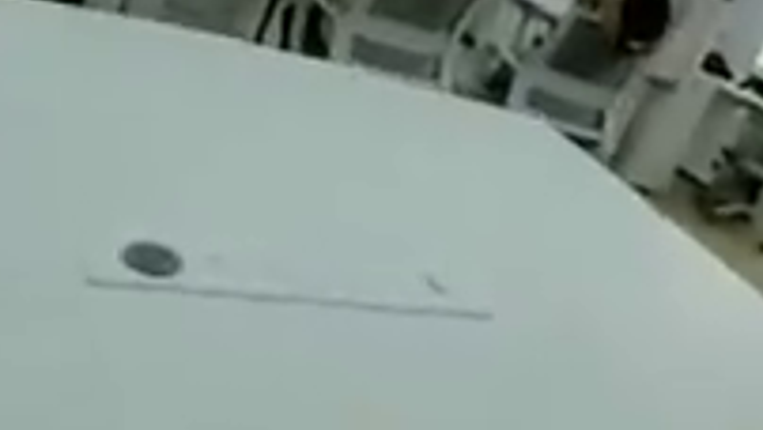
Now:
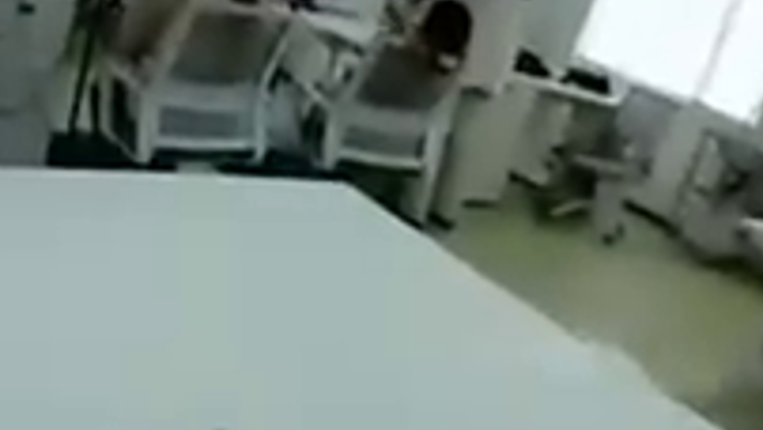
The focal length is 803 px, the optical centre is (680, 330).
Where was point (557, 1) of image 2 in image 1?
[747, 9]
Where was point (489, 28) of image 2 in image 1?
[687, 20]
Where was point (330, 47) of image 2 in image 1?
[522, 12]
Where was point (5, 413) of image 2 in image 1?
[223, 219]
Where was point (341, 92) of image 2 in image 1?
[530, 56]
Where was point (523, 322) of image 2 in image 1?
[706, 267]
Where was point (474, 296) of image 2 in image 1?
[662, 236]
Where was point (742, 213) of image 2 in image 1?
out of view
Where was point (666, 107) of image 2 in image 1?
out of view
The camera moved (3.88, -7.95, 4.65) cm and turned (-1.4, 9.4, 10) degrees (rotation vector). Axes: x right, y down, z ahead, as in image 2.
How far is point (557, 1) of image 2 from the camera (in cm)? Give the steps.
Match in image 1: (747, 9)
Lens distortion: too large to triangulate
Estimated depth ≈ 572.3 cm
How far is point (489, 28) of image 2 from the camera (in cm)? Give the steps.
Match in image 1: (687, 20)
Lens distortion: too large to triangulate
Estimated depth ≈ 320.8 cm
